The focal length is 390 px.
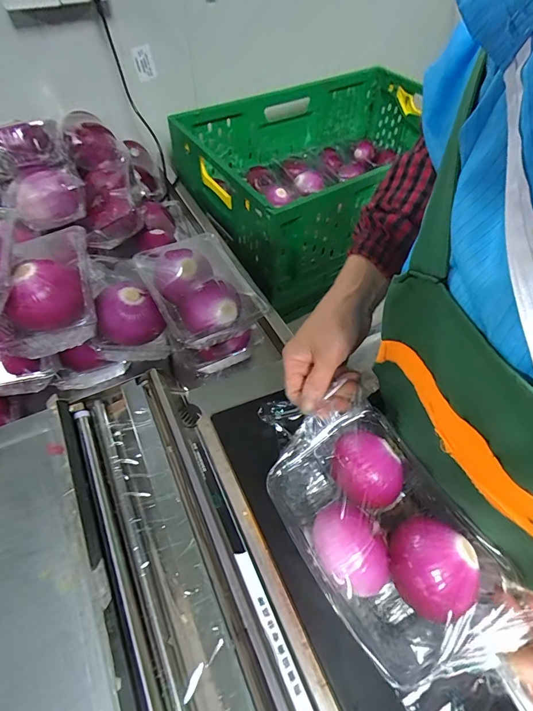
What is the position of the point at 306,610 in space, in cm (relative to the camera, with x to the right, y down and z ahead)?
(3.4, 22.0, 33.4)

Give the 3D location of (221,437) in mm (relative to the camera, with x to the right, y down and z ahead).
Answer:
(-48, 88, 419)

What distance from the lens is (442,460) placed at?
1.024 ft

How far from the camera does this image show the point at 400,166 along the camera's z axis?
0.384 m

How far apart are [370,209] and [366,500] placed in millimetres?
269

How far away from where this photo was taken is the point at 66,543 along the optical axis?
0.307 m

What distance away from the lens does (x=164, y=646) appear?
0.890 feet

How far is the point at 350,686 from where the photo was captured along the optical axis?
0.301 meters

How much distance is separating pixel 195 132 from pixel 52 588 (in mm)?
1008

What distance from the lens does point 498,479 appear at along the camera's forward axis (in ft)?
0.735

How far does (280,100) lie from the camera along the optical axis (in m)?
1.040

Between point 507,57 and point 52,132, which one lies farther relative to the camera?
point 52,132

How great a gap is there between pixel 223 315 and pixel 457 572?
1.139 ft

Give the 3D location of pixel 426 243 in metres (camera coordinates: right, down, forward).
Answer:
(0.095, -0.067, 0.231)

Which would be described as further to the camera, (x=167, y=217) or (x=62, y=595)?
(x=167, y=217)

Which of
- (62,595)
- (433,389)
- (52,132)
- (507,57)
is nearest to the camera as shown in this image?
(507,57)

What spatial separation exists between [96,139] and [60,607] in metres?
0.844

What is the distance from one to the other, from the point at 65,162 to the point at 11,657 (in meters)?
0.818

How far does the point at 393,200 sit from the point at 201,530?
0.345 metres

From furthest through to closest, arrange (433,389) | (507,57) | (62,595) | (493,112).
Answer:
(62,595) → (433,389) → (493,112) → (507,57)

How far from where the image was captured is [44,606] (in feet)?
0.925

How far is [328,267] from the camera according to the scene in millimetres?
820

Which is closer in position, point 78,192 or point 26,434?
point 26,434
